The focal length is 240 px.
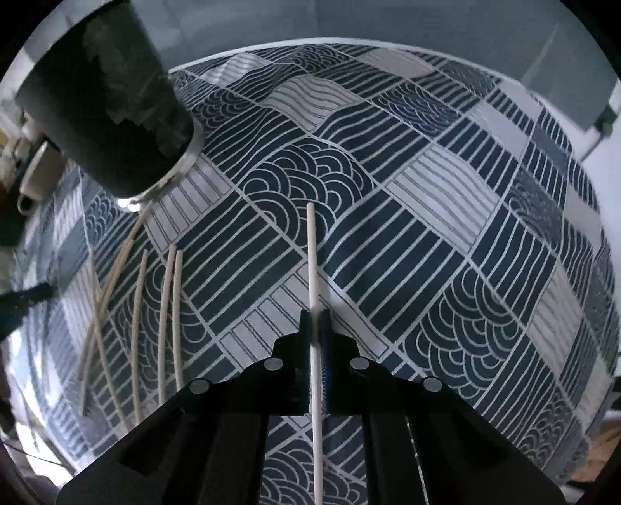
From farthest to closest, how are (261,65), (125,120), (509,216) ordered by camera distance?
(261,65)
(509,216)
(125,120)

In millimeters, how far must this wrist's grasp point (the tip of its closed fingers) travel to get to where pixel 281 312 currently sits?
19

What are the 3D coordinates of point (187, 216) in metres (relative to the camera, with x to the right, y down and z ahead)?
(-0.091, -0.032, 0.161)

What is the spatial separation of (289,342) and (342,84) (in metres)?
0.24

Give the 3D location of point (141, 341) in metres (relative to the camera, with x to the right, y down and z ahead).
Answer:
(-0.121, 0.060, 0.134)

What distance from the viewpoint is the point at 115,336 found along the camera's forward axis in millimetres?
137

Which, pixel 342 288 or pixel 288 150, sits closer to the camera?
pixel 342 288

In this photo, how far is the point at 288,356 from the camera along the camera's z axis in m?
0.09

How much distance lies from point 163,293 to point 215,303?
0.04 m

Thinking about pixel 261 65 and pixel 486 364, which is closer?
pixel 486 364

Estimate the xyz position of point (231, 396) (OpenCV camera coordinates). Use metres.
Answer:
(-0.024, 0.043, 0.063)

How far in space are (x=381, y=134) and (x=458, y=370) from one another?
0.597ft

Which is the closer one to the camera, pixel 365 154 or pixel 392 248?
pixel 392 248

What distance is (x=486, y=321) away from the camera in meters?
0.12

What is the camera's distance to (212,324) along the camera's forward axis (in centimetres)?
13.5

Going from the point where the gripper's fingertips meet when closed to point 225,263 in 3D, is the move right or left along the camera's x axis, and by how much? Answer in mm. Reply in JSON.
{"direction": "left", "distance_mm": 54}

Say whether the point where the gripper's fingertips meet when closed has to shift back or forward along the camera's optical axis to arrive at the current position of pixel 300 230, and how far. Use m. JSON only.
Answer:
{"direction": "forward", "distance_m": 0.020}

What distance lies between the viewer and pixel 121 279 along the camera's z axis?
5.95 inches

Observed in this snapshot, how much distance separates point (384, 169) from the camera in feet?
0.52

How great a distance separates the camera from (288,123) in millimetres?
180

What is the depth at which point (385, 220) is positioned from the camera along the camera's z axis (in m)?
0.15

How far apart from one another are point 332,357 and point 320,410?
51 millimetres

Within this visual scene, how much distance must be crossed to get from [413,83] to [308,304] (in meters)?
0.26

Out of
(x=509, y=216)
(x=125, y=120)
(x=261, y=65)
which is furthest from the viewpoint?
(x=261, y=65)

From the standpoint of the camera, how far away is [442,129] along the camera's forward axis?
0.559ft

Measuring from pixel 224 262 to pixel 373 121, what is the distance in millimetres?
165

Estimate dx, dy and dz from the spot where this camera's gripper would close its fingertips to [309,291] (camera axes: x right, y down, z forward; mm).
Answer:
(-1, -18, 7)
